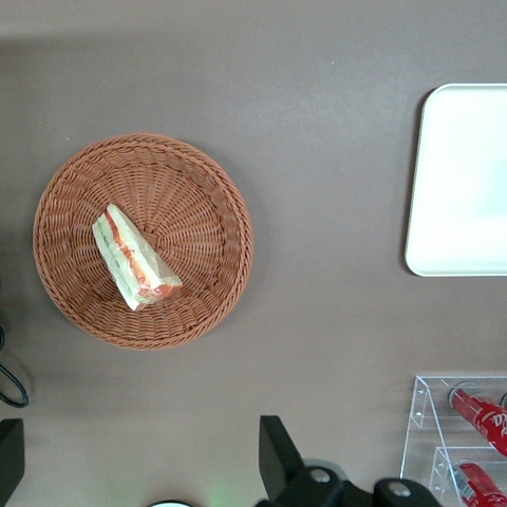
the basket at [172, 190] width, estimated:
11.4 inches.
the basket at [172, 190] distance from lens:
22.3 inches.
